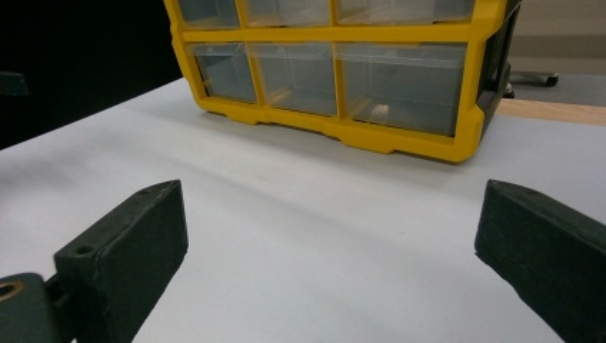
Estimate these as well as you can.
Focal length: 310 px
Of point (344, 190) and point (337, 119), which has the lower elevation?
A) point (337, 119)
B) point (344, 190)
B
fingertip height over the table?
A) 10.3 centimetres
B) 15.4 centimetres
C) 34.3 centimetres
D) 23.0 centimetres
A
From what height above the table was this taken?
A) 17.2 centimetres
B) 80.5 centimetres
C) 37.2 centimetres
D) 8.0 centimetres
A
